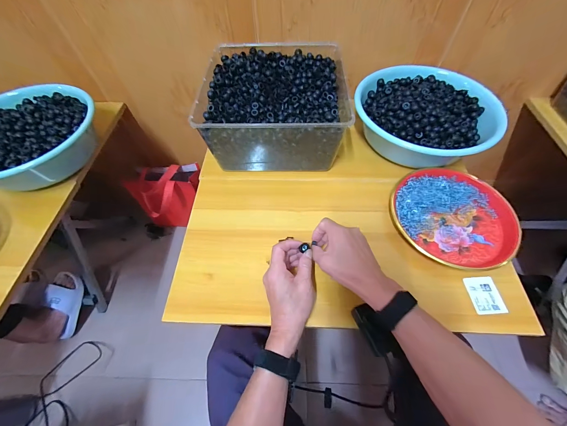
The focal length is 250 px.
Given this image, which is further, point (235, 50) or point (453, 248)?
point (235, 50)

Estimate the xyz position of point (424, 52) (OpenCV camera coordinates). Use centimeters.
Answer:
(33.5, -38.1, 59.9)

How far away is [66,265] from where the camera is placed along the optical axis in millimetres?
880

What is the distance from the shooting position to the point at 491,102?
0.528 metres

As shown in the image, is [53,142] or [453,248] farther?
[53,142]

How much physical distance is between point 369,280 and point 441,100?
44.3 centimetres

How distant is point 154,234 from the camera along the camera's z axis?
3.518 ft

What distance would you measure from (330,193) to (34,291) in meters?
0.972

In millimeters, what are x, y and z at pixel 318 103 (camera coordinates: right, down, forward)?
(77, -240, 552)

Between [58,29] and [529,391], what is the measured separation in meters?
1.560

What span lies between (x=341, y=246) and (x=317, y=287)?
4.10 inches

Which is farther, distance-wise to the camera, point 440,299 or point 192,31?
point 192,31

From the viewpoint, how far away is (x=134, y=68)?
25.16 inches

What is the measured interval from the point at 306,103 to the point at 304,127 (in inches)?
4.56

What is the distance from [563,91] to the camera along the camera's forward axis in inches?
24.66

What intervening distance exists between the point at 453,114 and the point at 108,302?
119.1 centimetres

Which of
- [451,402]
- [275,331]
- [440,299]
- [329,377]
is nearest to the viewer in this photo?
[451,402]

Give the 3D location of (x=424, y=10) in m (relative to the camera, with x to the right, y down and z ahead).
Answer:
(0.297, -0.424, 0.529)

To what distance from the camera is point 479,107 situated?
1.780 ft

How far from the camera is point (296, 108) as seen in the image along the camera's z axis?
21.80 inches

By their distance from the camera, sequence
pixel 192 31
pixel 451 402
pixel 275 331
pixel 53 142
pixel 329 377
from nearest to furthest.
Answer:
pixel 451 402 < pixel 275 331 < pixel 53 142 < pixel 192 31 < pixel 329 377

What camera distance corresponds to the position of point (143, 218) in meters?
1.040

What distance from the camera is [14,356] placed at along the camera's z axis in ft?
2.714
